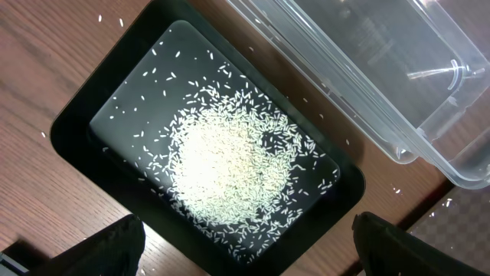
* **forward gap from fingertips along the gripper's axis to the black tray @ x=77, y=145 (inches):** 6.2
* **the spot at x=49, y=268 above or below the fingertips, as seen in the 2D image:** below
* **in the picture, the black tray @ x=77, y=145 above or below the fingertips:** above
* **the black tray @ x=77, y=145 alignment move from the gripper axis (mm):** 177 left / 48 down
